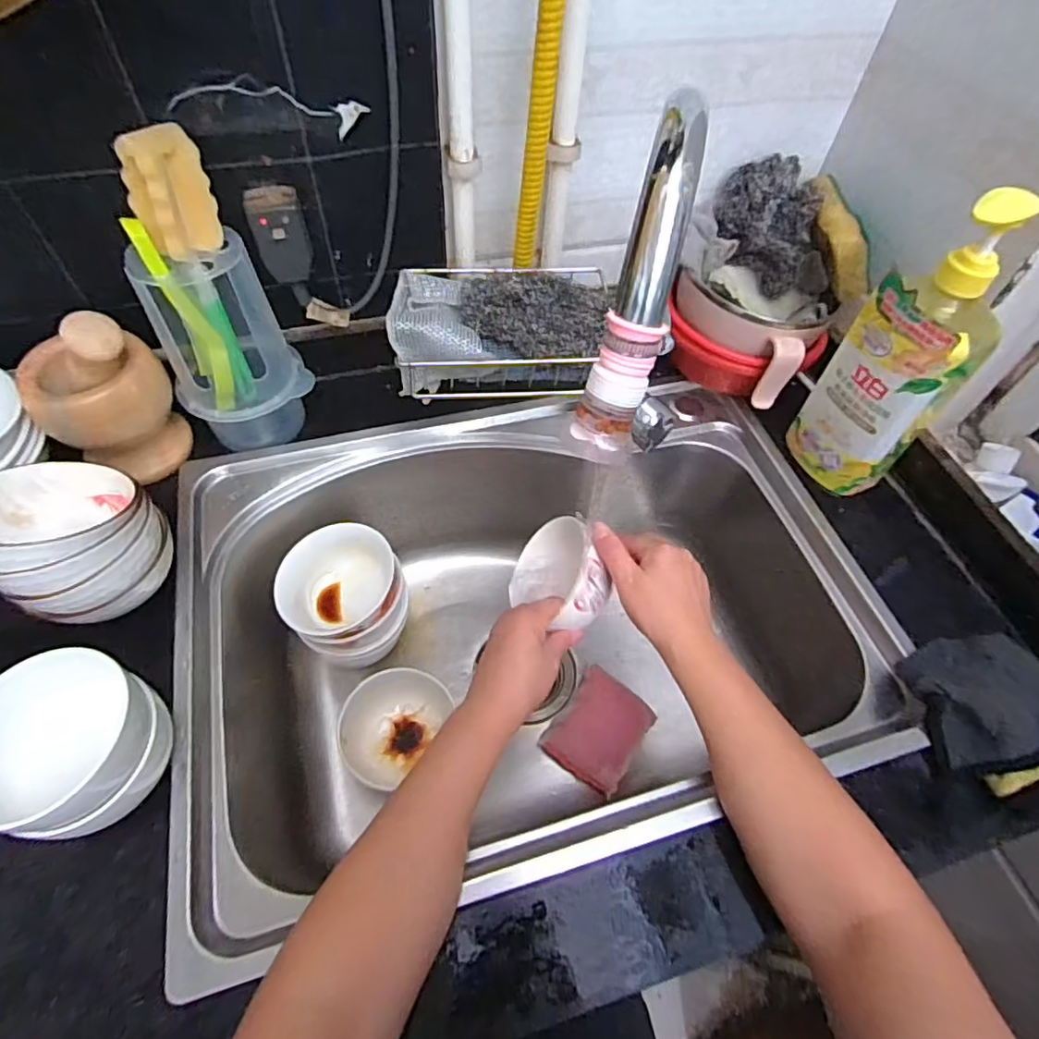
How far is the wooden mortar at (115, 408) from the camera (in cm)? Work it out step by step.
Edges: (44, 340), (176, 472)
True size ≈ 16.1 cm
Size in the image = √((176 - 44)² + (472 - 340)²) = 187 px
Focal length ≈ 590 px
Depth = focal length × true size / size in the image = 590 × 16.1 / 187 = 50.8 cm
